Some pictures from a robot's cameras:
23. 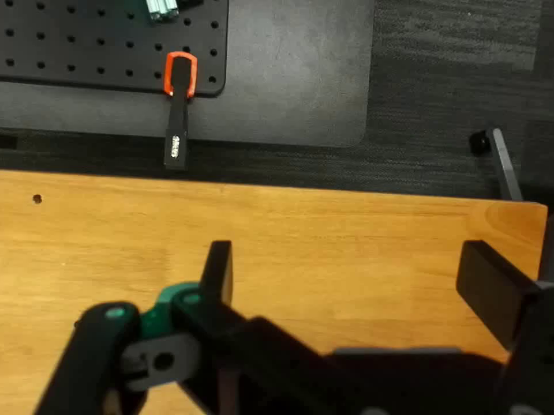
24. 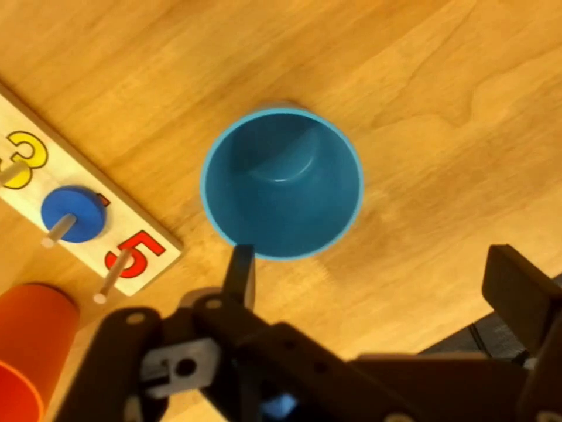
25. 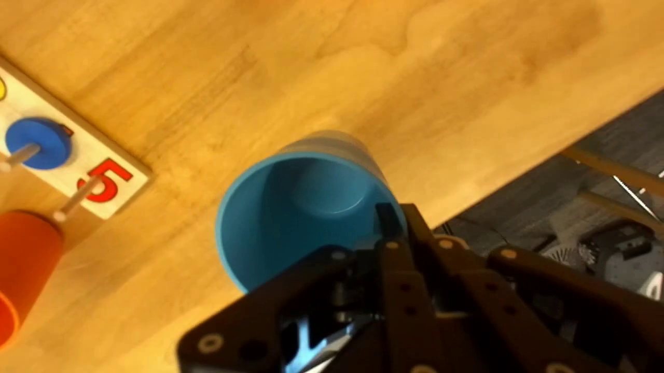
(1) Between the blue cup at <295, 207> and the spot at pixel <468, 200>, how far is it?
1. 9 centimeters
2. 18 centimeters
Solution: 2.
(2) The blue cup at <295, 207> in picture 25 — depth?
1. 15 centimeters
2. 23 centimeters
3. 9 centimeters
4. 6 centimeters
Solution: 2.
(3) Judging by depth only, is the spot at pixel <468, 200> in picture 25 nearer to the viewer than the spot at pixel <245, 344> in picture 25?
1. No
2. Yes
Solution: 1.
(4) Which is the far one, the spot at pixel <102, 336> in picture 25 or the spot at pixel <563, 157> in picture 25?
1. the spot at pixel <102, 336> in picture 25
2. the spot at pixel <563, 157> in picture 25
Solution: 2.
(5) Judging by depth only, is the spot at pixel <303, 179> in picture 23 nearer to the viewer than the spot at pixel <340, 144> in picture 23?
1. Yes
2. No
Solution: 2.
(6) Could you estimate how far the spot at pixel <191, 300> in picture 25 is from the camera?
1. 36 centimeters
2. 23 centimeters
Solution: 1.
